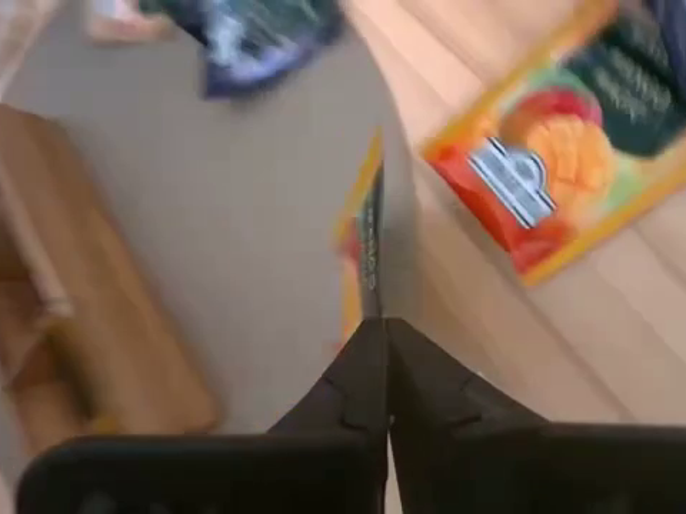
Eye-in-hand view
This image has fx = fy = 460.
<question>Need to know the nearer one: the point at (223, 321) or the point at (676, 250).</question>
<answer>point at (676, 250)</answer>
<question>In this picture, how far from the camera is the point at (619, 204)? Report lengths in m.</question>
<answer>0.143</answer>
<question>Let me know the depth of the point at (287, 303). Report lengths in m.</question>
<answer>0.206</answer>
